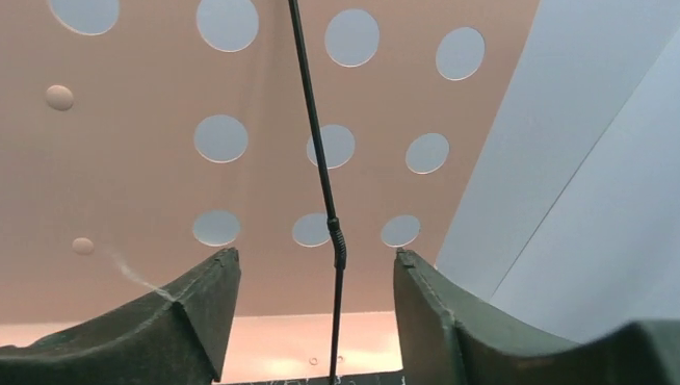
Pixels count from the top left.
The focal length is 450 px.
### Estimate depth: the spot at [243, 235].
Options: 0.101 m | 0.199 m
0.199 m

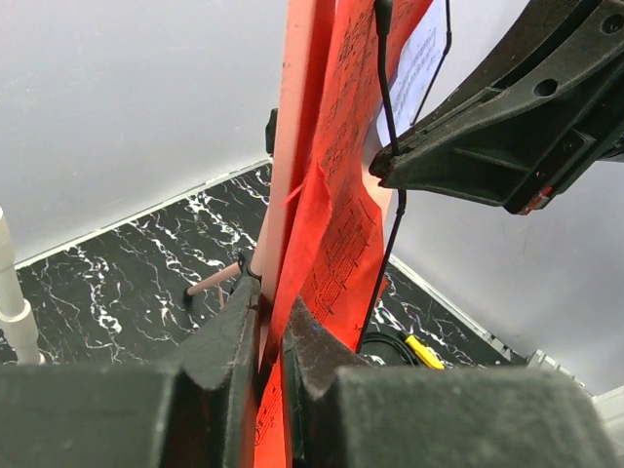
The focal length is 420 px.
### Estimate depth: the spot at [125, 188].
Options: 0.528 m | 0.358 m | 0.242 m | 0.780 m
0.780 m

